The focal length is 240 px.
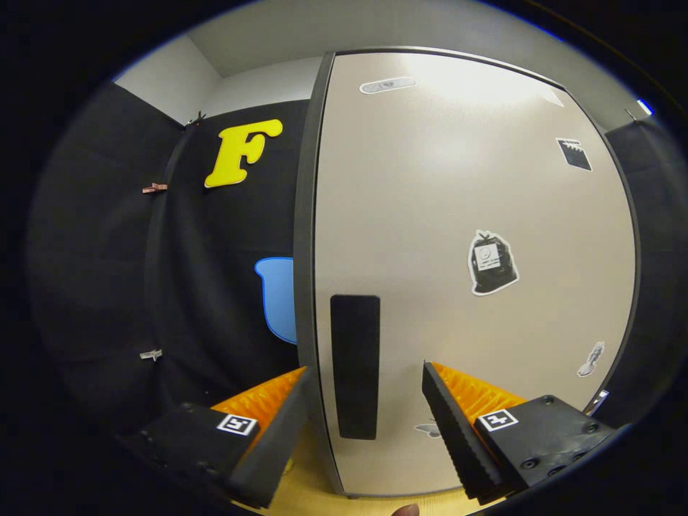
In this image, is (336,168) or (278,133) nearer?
(336,168)

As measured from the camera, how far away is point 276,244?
2.224ft

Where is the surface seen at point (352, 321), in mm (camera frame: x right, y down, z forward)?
(6, 48, 149)

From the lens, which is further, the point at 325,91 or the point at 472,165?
the point at 325,91

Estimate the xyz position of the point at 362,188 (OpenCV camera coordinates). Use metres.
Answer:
(0.013, -0.055, 0.156)

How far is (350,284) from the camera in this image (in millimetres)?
153

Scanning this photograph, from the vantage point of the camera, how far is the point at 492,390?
0.081 metres

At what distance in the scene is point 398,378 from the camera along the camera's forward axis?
0.144 m

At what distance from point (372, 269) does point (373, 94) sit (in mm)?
180

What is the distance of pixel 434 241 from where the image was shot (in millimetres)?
145

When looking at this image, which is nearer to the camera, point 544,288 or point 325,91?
point 544,288

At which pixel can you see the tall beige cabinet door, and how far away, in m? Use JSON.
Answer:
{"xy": [477, 186], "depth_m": 0.141}

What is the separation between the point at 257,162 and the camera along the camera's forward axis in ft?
2.203

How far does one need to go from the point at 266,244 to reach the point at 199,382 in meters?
0.616

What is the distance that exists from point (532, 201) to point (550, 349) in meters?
0.142

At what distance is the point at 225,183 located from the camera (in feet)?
2.188

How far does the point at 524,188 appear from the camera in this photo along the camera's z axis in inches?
5.20

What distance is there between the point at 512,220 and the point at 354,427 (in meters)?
0.226
